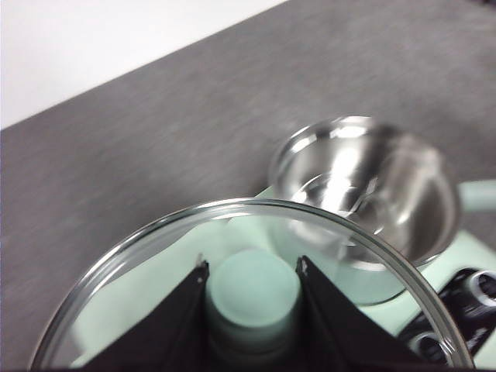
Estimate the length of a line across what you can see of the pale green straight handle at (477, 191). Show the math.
Actual span ≈ 2.7 cm
Endpoints: (477, 181), (478, 210)
Apparent span = √((478 - 477)² + (210 - 181)²) = 29 px
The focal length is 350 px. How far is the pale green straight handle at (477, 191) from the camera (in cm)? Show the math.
Distance from the camera = focal length × actual span / apparent span = 350 × 2.7 / 29 = 32.6 cm
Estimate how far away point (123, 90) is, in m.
0.587
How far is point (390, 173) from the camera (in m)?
0.346
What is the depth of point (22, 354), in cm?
35.2
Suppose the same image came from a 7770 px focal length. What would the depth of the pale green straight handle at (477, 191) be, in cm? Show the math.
Distance from the camera = focal length × actual span / apparent span = 7770 × 2.7 / 29 = 723.4 cm
